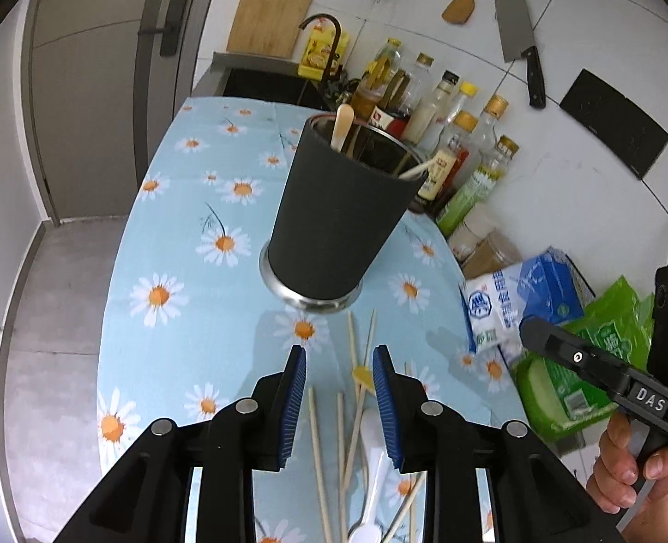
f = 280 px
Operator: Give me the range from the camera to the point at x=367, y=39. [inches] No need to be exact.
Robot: 31 inches
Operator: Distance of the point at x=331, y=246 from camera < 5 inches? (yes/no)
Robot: no
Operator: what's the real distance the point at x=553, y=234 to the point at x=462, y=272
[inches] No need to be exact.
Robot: 6 inches
